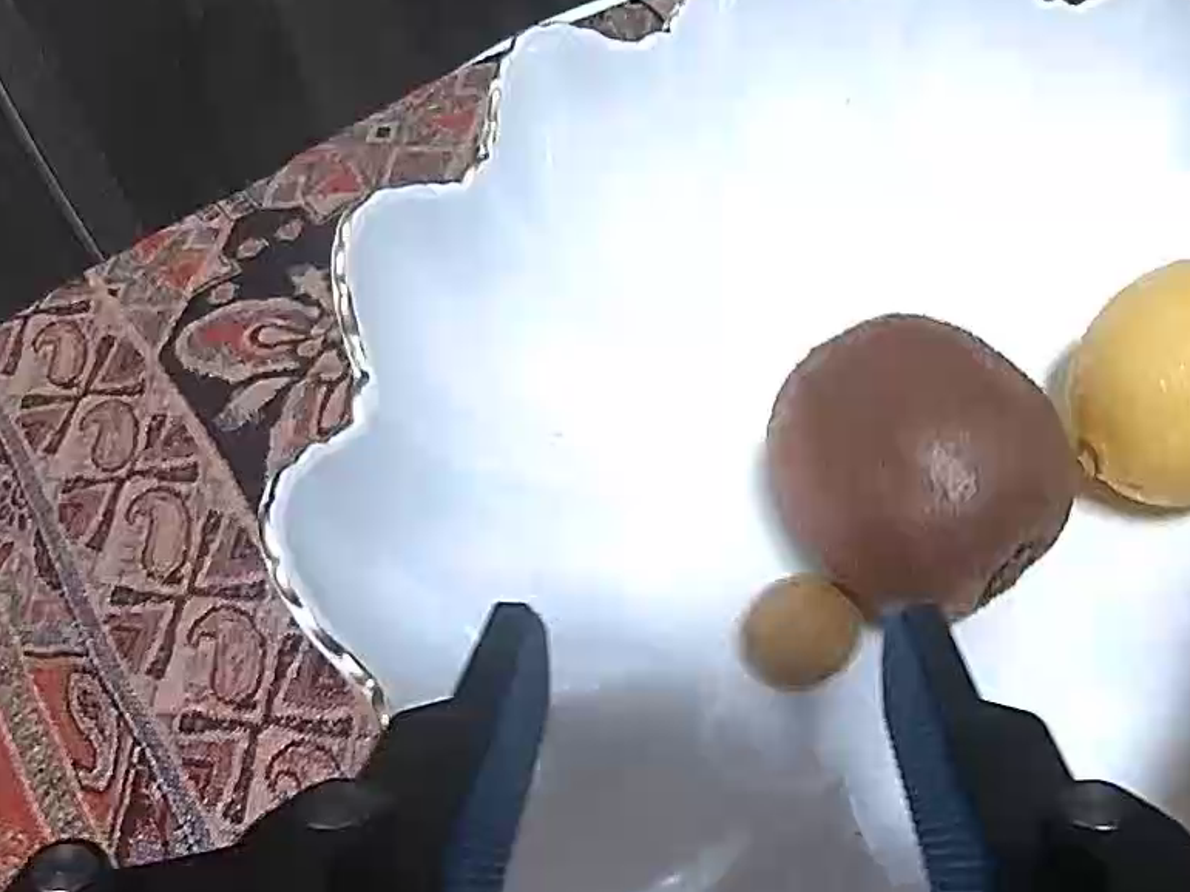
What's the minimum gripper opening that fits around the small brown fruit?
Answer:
25 millimeters
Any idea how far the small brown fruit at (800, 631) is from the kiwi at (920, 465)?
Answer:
42 millimeters
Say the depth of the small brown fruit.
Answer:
180 millimeters
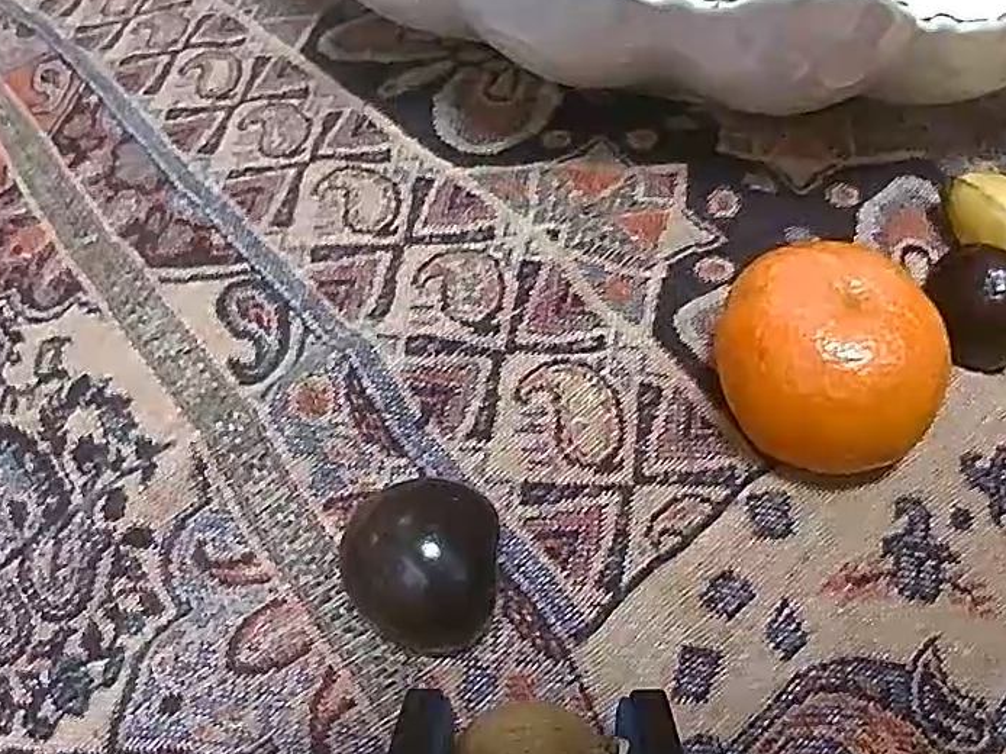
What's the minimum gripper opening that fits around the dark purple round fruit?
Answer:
27 millimeters
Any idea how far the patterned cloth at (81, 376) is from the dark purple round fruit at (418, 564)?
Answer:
101 millimeters
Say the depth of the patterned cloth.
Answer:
184 millimeters
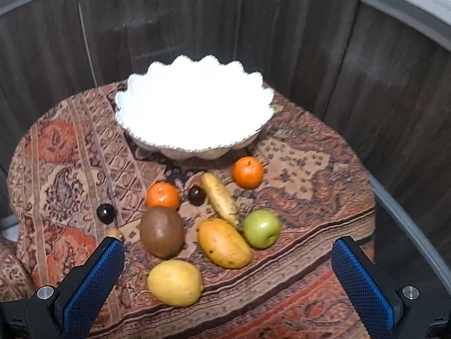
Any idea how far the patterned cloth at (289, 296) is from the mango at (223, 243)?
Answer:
107 millimeters
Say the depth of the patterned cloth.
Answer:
274 millimeters
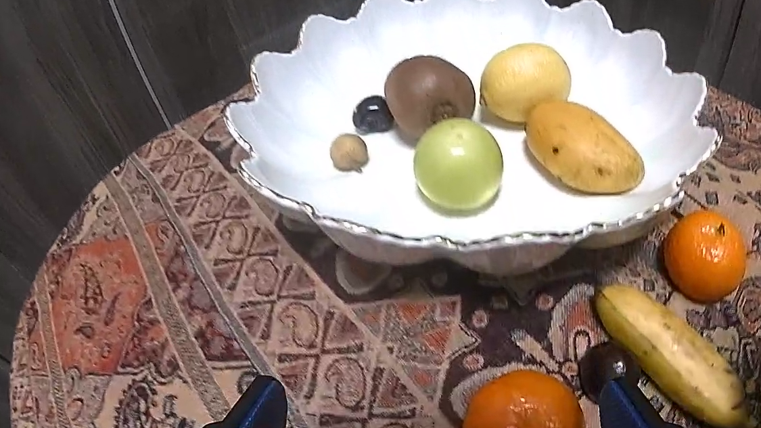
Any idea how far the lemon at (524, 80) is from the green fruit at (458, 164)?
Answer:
84 millimeters
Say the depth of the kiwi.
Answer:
228 millimeters
